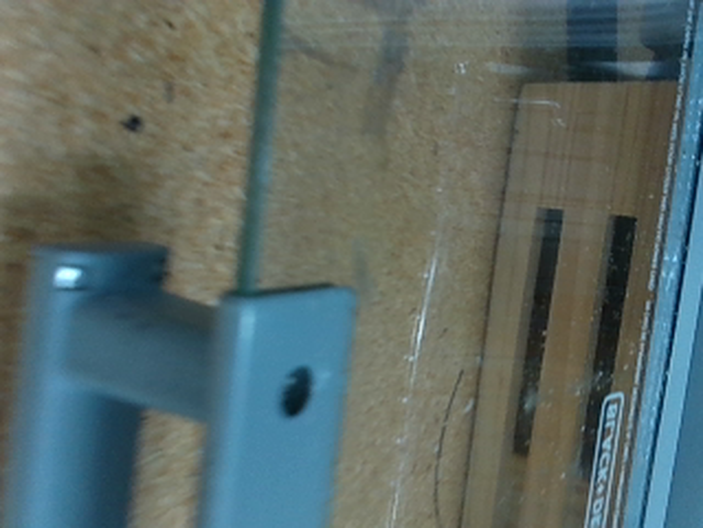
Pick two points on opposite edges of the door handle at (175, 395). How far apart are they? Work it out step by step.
Actual size ~ 5.2 cm
Opposite edges: (20, 380), (342, 413)
Size in the image = sqrt((342 - 20)**2 + (413 - 380)**2) = 324 px
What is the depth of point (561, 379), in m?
0.233
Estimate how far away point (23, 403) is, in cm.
10.6
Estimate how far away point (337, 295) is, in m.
0.092
